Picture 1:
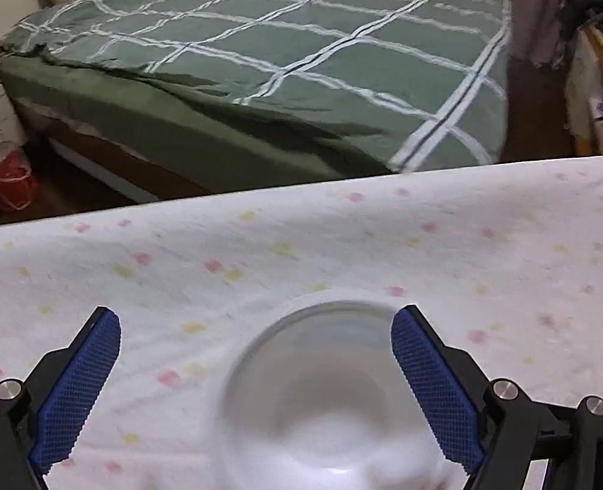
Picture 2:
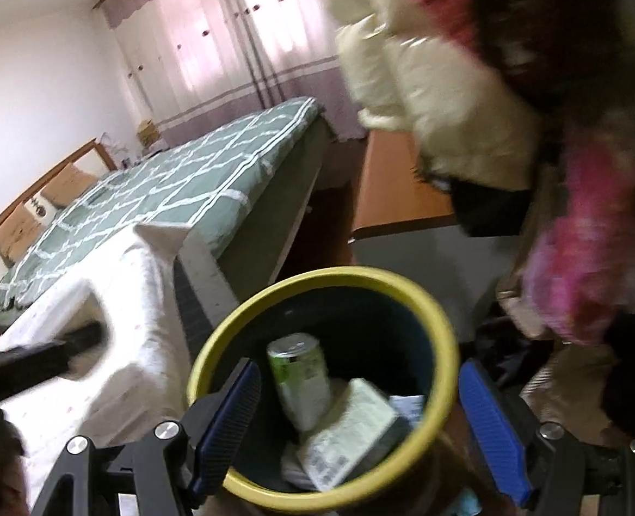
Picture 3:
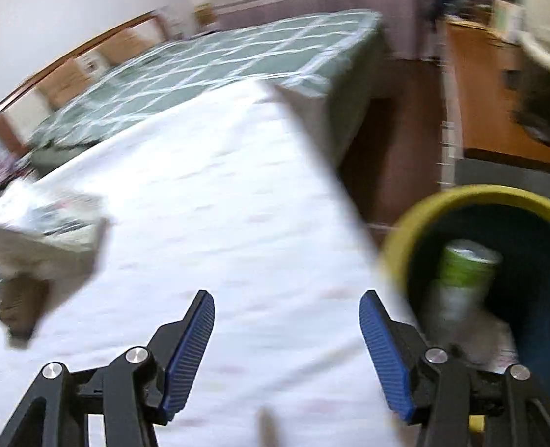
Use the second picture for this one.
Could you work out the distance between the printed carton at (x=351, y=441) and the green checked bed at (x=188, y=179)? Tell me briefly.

About 54.2 inches.

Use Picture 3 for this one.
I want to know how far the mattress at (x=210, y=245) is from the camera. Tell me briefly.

Maybe 8.9 inches.

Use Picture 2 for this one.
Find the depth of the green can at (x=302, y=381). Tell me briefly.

13.0 inches or so.

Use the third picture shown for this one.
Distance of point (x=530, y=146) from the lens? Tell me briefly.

17.2 inches, roughly.

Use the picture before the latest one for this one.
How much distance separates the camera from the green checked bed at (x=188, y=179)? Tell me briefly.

Approximately 55.4 inches.

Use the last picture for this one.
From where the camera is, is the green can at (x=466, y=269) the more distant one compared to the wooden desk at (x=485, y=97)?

No.

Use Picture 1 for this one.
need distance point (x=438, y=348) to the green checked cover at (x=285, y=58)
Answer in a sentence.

It comes to 33.2 inches.

